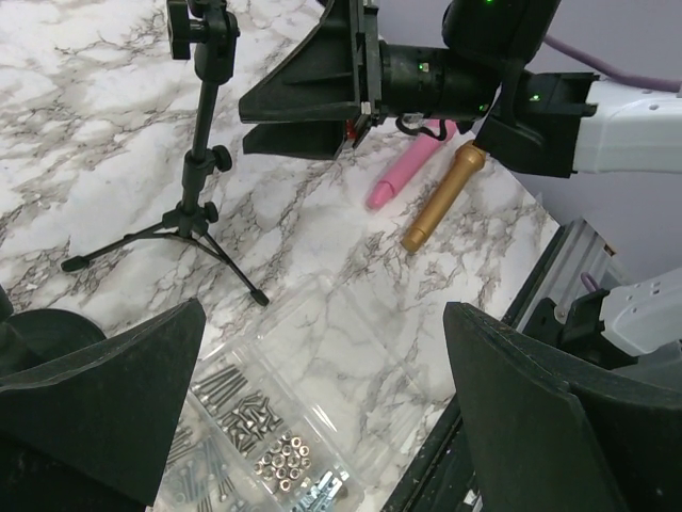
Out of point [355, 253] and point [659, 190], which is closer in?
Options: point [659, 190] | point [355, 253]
point [355, 253]
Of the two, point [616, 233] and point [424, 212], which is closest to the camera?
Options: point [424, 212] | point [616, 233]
point [424, 212]
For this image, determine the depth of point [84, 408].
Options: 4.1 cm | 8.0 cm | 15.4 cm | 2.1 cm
8.0 cm
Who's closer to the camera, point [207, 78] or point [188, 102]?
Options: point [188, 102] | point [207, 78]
point [207, 78]
